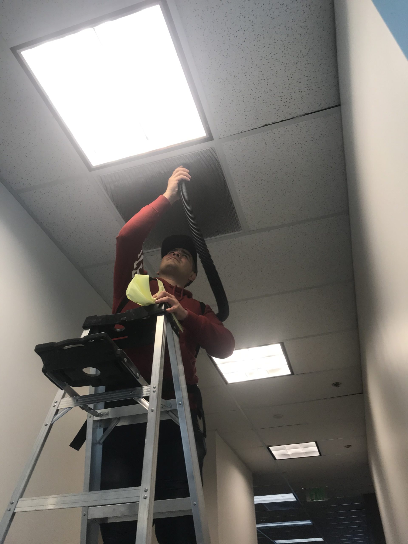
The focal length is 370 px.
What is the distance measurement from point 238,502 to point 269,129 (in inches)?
178

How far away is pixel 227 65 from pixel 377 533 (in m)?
7.40

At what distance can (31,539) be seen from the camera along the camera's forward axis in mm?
1703

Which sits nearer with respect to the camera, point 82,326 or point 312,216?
point 82,326

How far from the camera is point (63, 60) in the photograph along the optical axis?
5.23 ft

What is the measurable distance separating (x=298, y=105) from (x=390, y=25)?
3.20ft

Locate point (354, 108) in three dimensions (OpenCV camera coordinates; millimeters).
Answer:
(554, -605, 1382)

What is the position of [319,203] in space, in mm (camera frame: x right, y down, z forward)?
(648, -384, 2096)

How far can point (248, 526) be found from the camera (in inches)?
193

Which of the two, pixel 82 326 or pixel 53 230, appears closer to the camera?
pixel 82 326

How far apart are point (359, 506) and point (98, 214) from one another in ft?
23.8

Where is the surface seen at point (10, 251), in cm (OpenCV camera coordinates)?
(-98, -10, 191)

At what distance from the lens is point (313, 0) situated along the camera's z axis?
142 cm

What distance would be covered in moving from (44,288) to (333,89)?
70.4 inches

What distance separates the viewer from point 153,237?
228 centimetres

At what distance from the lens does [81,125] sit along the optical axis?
180cm

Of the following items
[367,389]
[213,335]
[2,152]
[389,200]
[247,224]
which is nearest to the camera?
[389,200]

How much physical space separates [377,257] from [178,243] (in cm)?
101

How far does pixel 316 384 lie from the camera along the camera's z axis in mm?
3576

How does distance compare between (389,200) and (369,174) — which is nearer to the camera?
(389,200)

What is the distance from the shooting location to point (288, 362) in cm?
333

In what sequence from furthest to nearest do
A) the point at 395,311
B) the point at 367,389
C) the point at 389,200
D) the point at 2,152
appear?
the point at 367,389 → the point at 2,152 → the point at 395,311 → the point at 389,200

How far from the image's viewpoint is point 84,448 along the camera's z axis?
2.24m
